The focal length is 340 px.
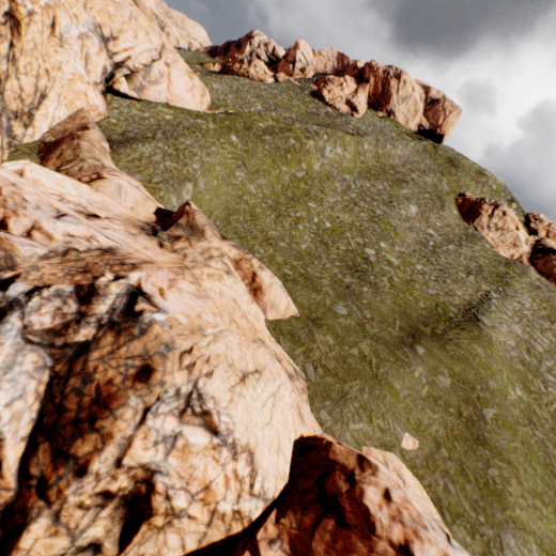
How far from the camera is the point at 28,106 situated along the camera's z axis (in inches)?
1017

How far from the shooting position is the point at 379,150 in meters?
62.7

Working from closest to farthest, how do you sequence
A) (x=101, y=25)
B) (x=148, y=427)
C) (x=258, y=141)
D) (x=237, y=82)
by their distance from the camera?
1. (x=148, y=427)
2. (x=101, y=25)
3. (x=258, y=141)
4. (x=237, y=82)

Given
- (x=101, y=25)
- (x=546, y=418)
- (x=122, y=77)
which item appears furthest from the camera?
(x=122, y=77)

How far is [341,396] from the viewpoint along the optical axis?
1930 cm

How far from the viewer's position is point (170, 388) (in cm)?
1006

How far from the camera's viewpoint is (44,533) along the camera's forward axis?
8.76 meters

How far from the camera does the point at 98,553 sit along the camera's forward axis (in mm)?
9489

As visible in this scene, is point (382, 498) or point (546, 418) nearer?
point (382, 498)

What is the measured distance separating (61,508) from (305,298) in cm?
1967

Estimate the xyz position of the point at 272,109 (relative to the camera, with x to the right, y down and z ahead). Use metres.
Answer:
(-1.03, -32.30, 64.25)

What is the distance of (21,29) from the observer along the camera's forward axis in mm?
22301

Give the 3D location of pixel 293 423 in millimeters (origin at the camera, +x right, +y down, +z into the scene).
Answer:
(616, 5513, 13215)

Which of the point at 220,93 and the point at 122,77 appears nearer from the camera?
the point at 122,77

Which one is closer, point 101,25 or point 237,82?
point 101,25

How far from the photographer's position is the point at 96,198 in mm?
21789

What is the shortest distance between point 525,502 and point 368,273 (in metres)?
20.3

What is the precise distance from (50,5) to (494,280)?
50856mm

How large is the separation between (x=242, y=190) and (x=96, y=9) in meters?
20.8

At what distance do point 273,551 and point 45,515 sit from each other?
5.94 metres

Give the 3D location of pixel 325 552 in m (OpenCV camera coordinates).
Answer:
(1.37, 7.73, 9.93)

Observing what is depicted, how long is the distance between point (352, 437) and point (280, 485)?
7096mm

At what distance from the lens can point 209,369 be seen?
10.9 meters
